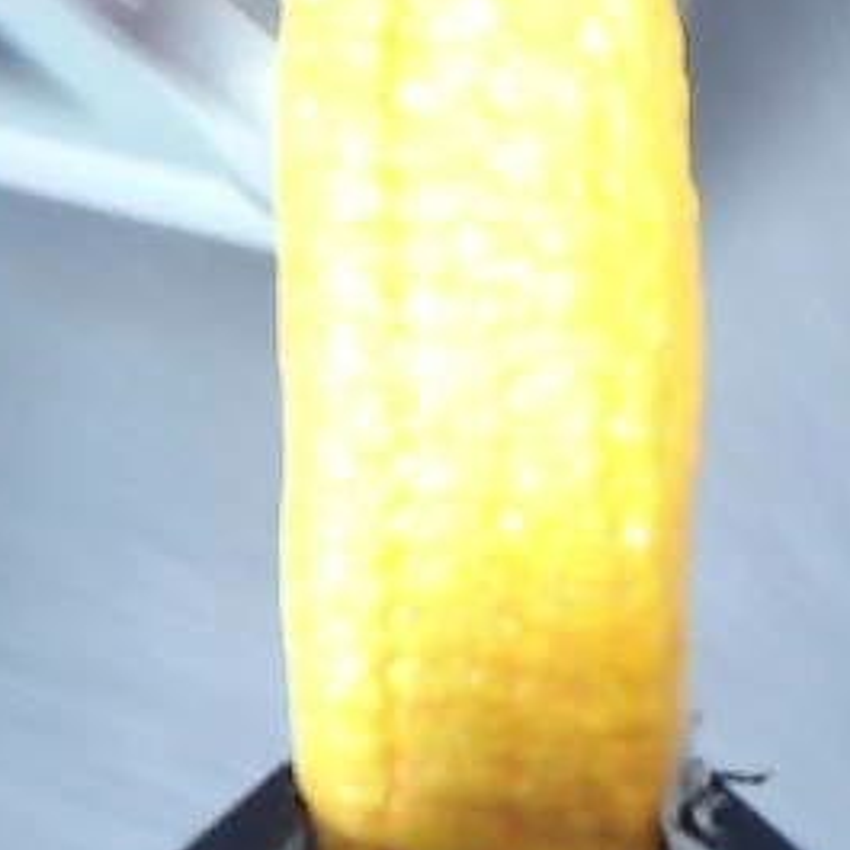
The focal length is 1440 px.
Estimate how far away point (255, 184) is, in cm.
30.8
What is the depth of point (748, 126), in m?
0.356
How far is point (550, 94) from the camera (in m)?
0.135
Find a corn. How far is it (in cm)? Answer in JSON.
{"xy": [489, 216], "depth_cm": 13.7}
